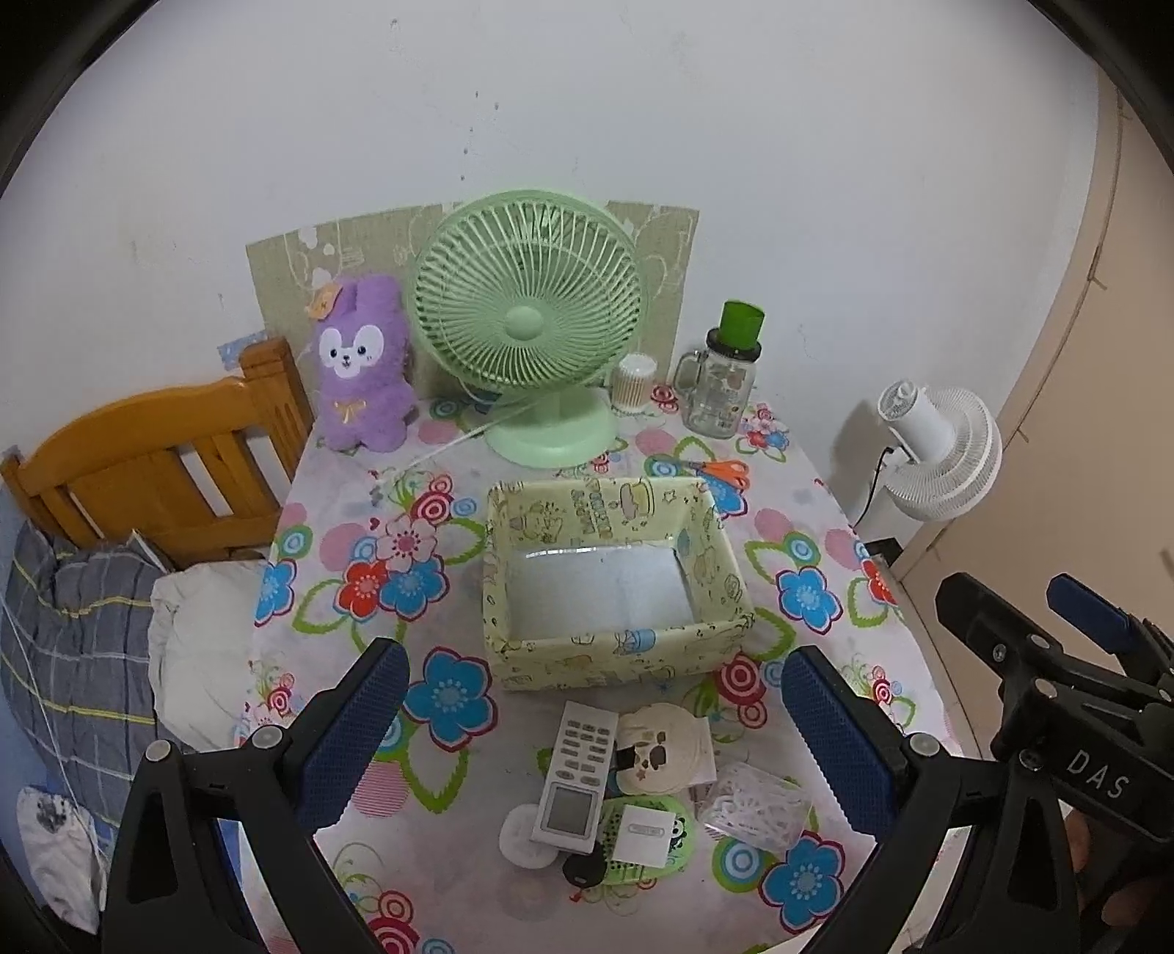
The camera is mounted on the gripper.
Query: Suppose the length of the white remote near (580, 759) minus the length of the green fan came out below zero. Must something have gone wrong?
Result: no
Query: Which of the green fan or the white remote would leave more free room in a box after being packed?
Result: the white remote
Query: Sliding a ruler held flat across the picture from its bottom edge upward, which of the green fan or the white remote does the ruler reach first?
Result: the white remote
